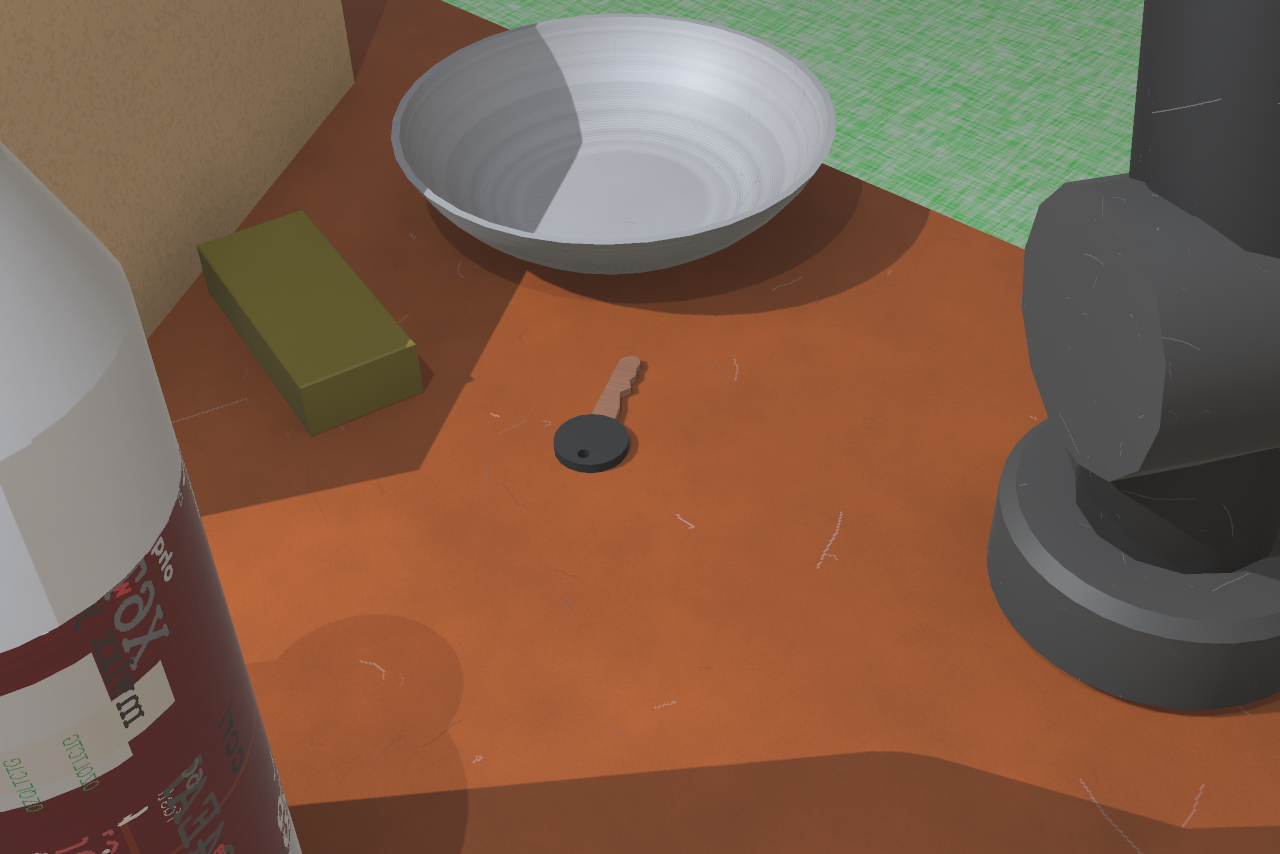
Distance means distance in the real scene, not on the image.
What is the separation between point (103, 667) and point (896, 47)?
224.2cm

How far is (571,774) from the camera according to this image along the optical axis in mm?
400

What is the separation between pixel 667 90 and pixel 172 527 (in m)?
0.41

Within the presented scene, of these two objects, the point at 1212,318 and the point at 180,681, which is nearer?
the point at 180,681

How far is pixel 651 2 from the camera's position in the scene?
2.48 m

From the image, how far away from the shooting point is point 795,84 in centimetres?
59.3

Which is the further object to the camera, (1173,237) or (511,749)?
(511,749)

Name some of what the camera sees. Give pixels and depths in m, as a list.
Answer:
- block [310,321]: 0.511 m

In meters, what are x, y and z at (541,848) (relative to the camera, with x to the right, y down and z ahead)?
(-0.025, 0.106, 0.383)

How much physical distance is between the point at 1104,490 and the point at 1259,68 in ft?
0.40

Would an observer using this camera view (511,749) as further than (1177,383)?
Yes

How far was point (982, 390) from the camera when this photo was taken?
1.674 ft

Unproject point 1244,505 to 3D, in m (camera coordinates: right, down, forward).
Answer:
(0.152, 0.020, 0.384)

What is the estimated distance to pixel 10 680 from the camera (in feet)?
0.80

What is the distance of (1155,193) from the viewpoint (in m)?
0.35

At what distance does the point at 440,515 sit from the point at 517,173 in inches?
7.37

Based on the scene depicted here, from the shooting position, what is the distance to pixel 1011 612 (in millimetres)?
427

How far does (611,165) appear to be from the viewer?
612 millimetres
